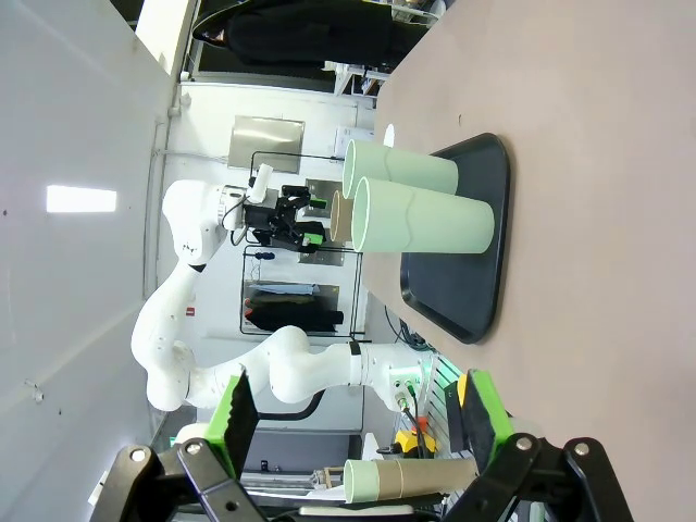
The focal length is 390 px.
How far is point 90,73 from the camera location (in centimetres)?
212.8

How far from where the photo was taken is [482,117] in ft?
1.588

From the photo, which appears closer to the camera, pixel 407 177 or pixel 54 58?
pixel 407 177

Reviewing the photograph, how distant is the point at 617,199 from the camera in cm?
25.8

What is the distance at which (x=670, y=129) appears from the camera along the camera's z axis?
0.199 metres

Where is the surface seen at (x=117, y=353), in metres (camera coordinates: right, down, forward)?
(-2.180, 0.773, 3.145)

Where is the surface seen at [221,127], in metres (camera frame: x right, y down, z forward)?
(-1.506, -1.615, 4.115)

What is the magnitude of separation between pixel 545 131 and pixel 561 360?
225 millimetres

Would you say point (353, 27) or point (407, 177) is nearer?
point (407, 177)

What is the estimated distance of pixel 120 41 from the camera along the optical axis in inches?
95.23

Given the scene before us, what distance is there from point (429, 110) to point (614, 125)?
0.473 meters

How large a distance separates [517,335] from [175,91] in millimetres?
4752

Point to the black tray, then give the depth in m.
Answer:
(463, 300), 0.512 m

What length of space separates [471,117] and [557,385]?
380 millimetres

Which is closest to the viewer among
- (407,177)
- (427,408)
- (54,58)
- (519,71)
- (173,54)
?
(519,71)

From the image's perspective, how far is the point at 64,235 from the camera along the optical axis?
218.0 cm

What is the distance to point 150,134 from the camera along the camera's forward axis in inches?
138.21

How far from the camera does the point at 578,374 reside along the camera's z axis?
0.290 metres
